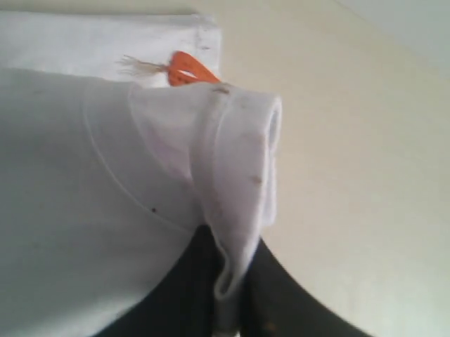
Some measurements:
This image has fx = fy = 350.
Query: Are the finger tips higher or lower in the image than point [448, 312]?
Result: higher
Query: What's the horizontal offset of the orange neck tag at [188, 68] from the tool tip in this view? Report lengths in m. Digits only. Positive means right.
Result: -0.028
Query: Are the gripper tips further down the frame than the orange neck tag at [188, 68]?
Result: yes
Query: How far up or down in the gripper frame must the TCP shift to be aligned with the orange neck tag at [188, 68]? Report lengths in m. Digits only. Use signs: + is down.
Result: -0.041
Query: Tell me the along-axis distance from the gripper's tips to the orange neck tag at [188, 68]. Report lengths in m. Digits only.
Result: 0.190
